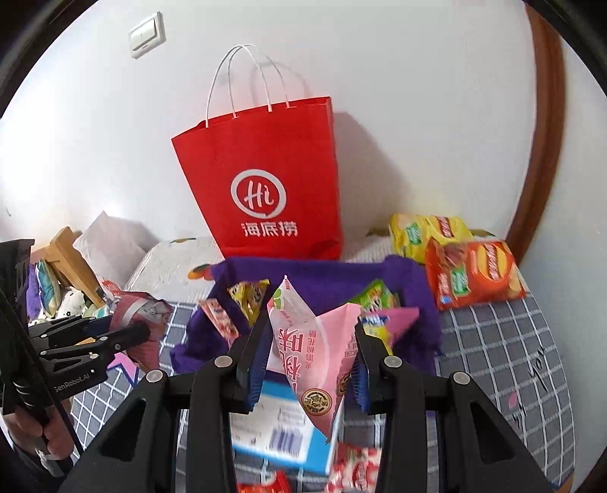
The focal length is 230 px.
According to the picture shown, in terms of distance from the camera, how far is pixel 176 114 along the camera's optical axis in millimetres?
341

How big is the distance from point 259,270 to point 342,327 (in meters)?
0.315

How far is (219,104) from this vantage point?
1.095 feet

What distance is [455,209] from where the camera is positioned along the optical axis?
438mm

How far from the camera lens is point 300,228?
1.191ft

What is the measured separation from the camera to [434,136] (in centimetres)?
34.3

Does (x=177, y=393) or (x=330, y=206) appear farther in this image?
(x=330, y=206)

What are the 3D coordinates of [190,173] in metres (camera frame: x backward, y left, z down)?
(-0.307, 0.179, -0.129)

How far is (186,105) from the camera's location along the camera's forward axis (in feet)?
1.080

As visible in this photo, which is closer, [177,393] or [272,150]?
[177,393]

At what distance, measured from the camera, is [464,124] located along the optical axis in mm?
311

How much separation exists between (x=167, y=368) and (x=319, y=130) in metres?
0.408

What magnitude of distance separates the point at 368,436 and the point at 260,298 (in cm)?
25.0

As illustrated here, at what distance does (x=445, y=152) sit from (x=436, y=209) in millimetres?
131

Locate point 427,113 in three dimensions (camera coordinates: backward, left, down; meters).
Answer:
(-0.315, -0.212, -0.256)

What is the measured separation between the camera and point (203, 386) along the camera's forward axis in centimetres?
6.3

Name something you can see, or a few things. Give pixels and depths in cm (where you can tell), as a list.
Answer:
- bed (512, 349)
- pink packet (317, 353): 9.7 cm

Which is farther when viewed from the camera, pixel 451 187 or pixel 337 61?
pixel 451 187
